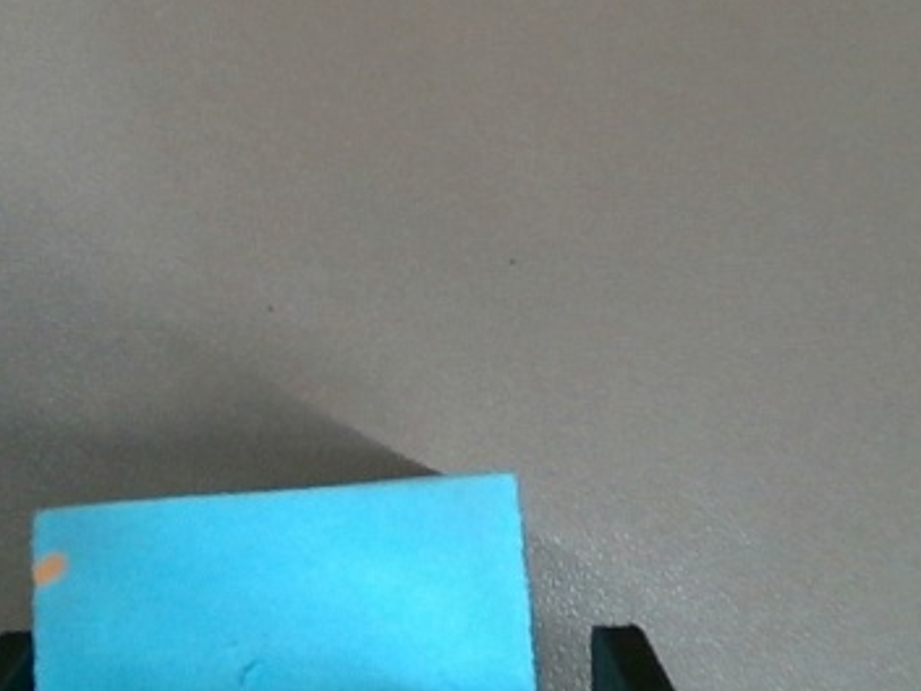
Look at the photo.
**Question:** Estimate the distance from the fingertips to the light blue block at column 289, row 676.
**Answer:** 4 cm

